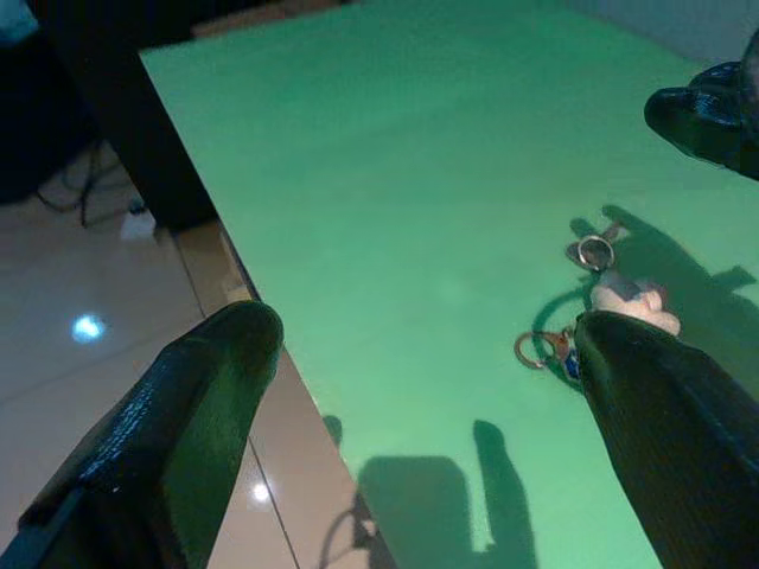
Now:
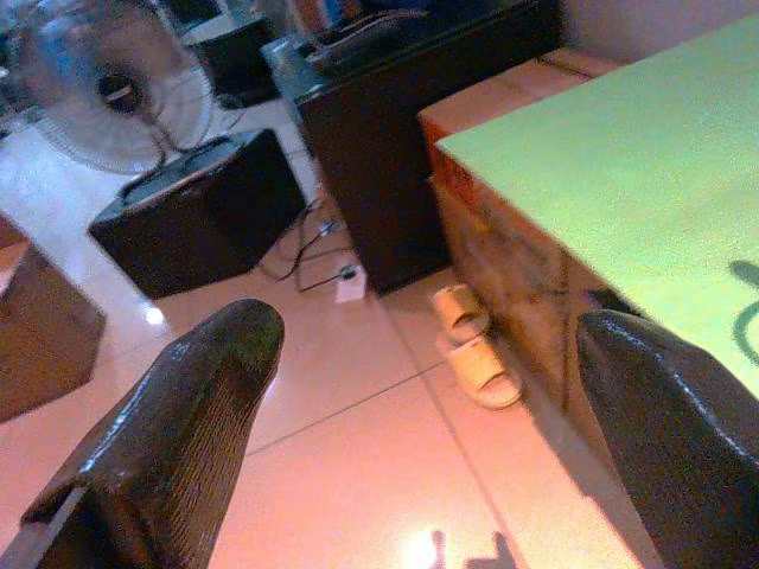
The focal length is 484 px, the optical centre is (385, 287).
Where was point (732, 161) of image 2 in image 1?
[393, 100]
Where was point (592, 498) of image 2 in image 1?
hidden
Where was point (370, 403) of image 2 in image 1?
[144, 346]
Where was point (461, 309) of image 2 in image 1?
hidden
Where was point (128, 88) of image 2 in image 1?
out of view
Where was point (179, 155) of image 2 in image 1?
out of view
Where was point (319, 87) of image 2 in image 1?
out of view
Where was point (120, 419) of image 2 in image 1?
on the gripper
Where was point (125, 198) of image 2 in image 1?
out of view
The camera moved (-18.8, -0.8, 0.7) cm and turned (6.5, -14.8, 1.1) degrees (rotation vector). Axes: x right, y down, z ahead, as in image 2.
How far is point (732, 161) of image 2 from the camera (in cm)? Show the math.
Match in image 1: (393, 100)
Lens distortion: small
Without the rotation = (393, 100) rotated by (-6.5, 14.8, -1.1) degrees = (516, 154)
Shift in x = 516 - 732 = -216 px
Pixels from centre = 516 - 385 = 131 px
Depth = (focal length * move right - pixels from centre * move ahead) / shift = (484 * (-18.8) - 131 * 0.7) / (-216) = (-9099.2 - 91.7) / (-216) = -9190.9 / (-216) = 42.6 cm
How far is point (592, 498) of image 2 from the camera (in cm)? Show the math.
Match in image 1: hidden, so can't triangulate
Depth by eye: about 77.9 cm
